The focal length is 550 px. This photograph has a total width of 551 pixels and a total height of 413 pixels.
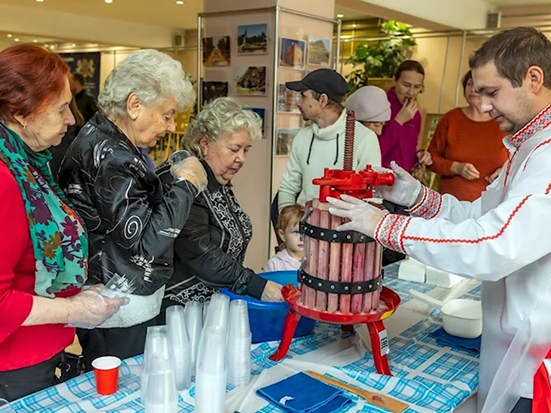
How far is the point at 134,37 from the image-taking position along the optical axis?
1000cm

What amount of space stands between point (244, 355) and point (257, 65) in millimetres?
2769

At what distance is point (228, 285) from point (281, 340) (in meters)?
0.33

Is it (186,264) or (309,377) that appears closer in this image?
(309,377)

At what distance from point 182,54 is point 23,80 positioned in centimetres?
888

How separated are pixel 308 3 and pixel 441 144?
1.37 meters

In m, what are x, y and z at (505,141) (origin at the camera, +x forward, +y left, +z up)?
(1.40, -0.57, 0.16)

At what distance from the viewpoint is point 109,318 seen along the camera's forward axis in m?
1.36

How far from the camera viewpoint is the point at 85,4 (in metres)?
7.97

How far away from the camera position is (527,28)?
4.39ft

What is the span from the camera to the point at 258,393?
1243mm

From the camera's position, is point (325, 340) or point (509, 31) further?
point (325, 340)

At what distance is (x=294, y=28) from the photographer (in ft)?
12.4

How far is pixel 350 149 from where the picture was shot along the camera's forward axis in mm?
1384

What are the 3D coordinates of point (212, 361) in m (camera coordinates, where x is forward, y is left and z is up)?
(1.04, 0.12, -0.30)

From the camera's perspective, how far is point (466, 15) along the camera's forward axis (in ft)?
22.6

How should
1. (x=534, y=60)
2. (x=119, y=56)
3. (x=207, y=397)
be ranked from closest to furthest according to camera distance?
(x=207, y=397) → (x=534, y=60) → (x=119, y=56)

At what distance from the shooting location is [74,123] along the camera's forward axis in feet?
4.39

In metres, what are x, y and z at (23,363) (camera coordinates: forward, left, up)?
(1.23, 0.58, -0.36)

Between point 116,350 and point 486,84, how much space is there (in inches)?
46.3

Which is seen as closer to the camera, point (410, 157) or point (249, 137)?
point (249, 137)

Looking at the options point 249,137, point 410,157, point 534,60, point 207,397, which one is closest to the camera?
point 207,397

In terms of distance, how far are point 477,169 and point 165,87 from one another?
2.32 meters
